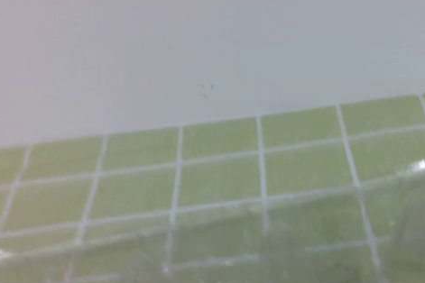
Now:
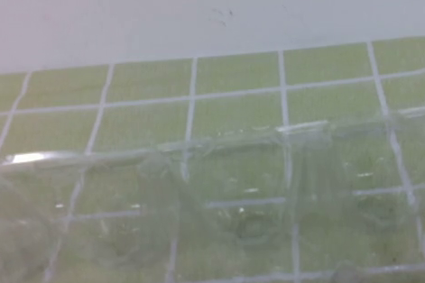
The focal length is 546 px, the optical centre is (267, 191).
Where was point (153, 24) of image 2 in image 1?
[141, 98]
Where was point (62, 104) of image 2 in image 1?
[60, 175]
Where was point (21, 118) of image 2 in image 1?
[23, 190]
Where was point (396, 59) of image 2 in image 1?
[362, 119]
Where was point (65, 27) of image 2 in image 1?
[61, 104]
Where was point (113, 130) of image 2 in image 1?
[106, 197]
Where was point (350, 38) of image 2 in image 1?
[320, 101]
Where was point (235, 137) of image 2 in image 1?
[218, 199]
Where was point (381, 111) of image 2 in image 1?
[348, 169]
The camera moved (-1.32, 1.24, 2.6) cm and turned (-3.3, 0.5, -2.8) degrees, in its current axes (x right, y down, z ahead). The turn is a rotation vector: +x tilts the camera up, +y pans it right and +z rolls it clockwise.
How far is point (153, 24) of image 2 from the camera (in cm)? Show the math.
In image 1: (141, 98)
Lens distortion: small
Corrected for the turn = (141, 98) rotated by (3.3, -0.5, 2.8) degrees = (140, 59)
Parallax in y = 59 - 24 = 35 px
Pixels from centre = 59 - 191 = -132 px
Depth = (focal length * move down - pixels from centre * move ahead) / parallax = (546 * 1.24 - (-132) * 2.6) / 35 = (677.04 - (-343.2)) / 35 = 1020.24 / 35 = 29.1 cm
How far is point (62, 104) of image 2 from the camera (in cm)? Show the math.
In image 1: (60, 175)
Lens distortion: small
Corrected for the turn = (60, 175) rotated by (3.3, -0.5, 2.8) degrees = (56, 133)
Parallax in y = 133 - 104 = 29 px
Pixels from centre = 133 - 191 = -58 px
Depth = (focal length * move down - pixels from centre * move ahead) / parallax = (546 * 1.24 - (-58) * 2.6) / 29 = (677.04 - (-150.8)) / 29 = 827.84 / 29 = 28.5 cm
